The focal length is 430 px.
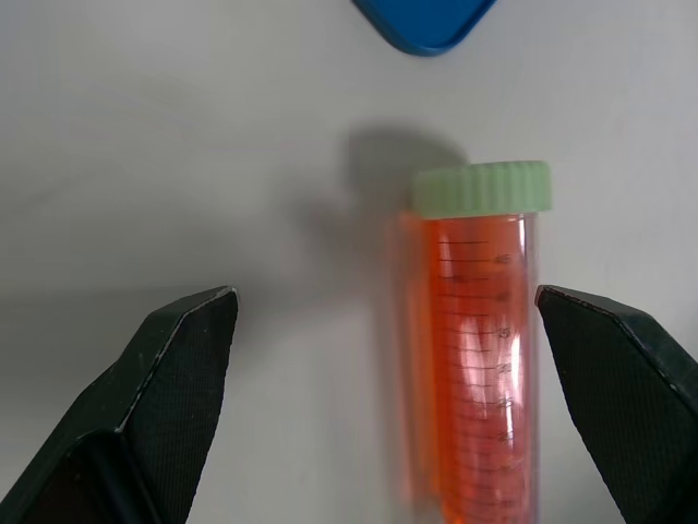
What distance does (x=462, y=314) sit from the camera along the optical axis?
11.2cm

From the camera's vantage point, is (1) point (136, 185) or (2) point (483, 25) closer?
(1) point (136, 185)

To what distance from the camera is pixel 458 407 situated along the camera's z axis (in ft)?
0.385

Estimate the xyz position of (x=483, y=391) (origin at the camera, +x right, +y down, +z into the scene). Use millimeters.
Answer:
(35, 34, 113)

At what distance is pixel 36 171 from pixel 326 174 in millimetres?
65

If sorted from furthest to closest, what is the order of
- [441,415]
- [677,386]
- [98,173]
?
[441,415], [98,173], [677,386]

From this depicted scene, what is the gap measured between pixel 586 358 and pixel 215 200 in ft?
0.284

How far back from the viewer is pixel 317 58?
0.111 m

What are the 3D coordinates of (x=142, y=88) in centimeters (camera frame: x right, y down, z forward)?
(-4.7, -3.9, 9.6)

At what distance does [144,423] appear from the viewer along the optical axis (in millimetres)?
59

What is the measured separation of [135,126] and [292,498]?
10.2 centimetres

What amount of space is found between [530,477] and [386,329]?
0.189ft

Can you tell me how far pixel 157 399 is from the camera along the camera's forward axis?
6.3 centimetres

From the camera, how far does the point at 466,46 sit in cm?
12.8

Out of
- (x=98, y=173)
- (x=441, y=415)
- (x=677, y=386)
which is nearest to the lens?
(x=677, y=386)

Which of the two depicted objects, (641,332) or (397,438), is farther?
(397,438)

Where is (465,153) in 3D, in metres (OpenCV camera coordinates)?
(0.035, -0.034, 0.131)

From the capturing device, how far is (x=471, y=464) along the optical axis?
119mm

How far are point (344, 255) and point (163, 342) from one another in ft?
0.199

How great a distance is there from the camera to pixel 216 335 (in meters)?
0.086

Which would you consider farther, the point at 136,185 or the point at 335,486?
the point at 335,486

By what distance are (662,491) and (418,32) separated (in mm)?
115

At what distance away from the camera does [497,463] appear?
0.118 metres
